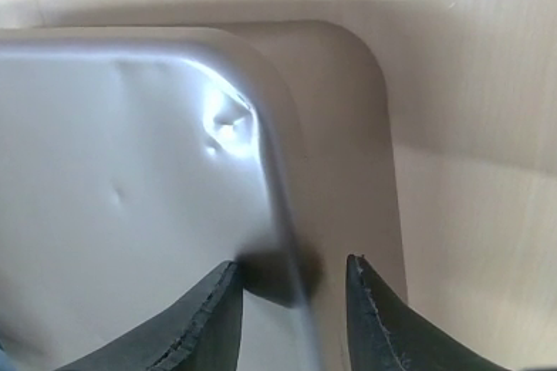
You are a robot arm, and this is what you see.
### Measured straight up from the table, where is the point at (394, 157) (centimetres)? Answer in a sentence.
The point at (394, 157) is 0.0cm above the table.

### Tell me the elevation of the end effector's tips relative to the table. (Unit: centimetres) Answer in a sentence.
The fingertips are 5.5cm off the table.

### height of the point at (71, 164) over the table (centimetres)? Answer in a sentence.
Relative to the table, the height of the point at (71, 164) is 6.1cm.

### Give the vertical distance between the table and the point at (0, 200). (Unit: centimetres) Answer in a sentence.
The point at (0, 200) is 5.9cm above the table.

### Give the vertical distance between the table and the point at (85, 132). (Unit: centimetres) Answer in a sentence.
Relative to the table, the height of the point at (85, 132) is 6.1cm.

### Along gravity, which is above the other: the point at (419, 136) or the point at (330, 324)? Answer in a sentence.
The one that's higher is the point at (330, 324).

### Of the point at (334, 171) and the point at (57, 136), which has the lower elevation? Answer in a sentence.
Of the point at (334, 171) and the point at (57, 136), the point at (334, 171) is lower.

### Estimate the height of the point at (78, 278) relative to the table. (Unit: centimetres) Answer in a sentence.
Measured up from the table, the point at (78, 278) is at 6.1cm.

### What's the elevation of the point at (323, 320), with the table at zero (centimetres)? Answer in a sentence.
Measured up from the table, the point at (323, 320) is at 6.0cm.

